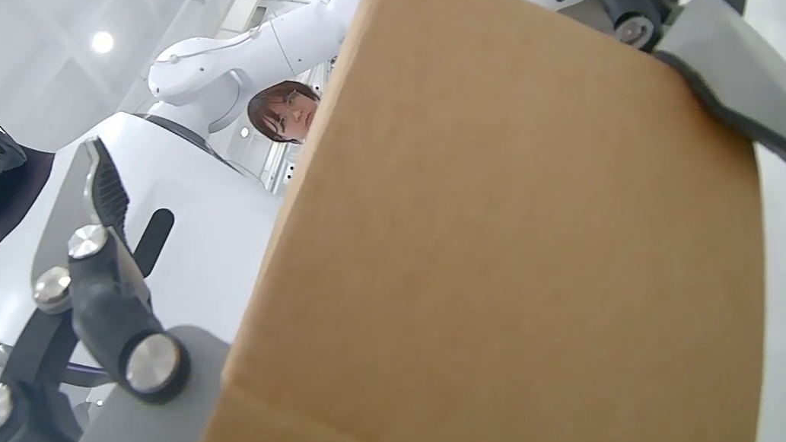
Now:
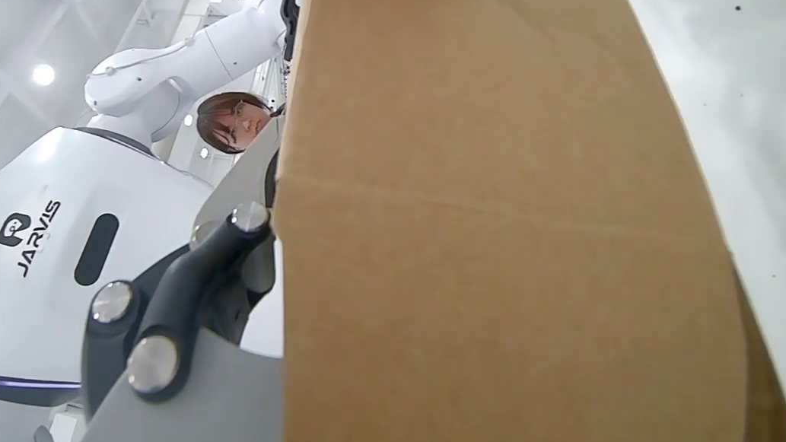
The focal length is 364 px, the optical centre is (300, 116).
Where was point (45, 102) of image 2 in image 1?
[103, 69]
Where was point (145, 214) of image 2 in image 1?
[199, 213]
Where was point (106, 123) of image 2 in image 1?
[166, 112]
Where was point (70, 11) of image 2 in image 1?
out of view
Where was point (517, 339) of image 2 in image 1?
out of view
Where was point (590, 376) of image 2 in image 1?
out of view
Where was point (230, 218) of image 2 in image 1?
moved
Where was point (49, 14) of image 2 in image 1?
out of view
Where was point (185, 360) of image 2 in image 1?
on the gripper
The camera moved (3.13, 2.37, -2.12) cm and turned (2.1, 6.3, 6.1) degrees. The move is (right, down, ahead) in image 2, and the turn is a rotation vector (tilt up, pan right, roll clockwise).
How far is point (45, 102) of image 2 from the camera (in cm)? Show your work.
In image 1: (103, 69)
Lens distortion: small
With the camera's turn undone = (103, 69) rotated by (-2.1, -6.3, -6.1) degrees = (45, 104)
Shift in y = 104 - 102 = 2 px, too small to triangulate
Depth ≈ 419.4 cm
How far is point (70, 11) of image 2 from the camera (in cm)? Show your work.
In image 1: out of view, so can't triangulate
Depth ≈ 431.1 cm
